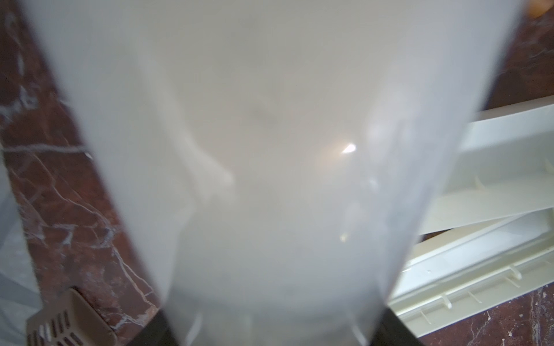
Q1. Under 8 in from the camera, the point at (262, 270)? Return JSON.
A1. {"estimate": true}

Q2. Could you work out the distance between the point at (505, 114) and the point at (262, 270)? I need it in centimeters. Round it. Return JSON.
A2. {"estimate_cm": 30}

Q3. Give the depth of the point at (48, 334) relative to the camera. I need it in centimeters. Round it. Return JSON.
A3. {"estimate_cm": 24}

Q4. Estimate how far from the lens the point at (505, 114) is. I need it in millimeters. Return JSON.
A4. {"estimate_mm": 213}

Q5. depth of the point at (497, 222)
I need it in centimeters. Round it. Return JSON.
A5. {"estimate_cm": 24}

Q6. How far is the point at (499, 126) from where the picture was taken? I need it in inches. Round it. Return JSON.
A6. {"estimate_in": 8}

